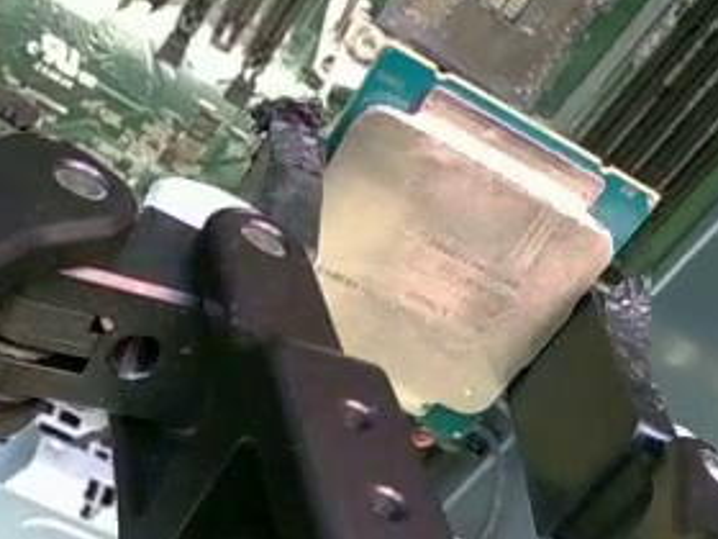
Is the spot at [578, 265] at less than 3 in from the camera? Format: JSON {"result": false}
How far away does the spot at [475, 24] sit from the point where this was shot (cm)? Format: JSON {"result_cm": 27.9}
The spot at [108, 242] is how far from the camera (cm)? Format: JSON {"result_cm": 10.1}
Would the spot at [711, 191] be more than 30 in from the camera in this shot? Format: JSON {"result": false}
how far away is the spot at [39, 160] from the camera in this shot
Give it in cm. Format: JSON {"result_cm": 10.4}
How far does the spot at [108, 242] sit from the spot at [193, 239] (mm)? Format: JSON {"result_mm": 15}
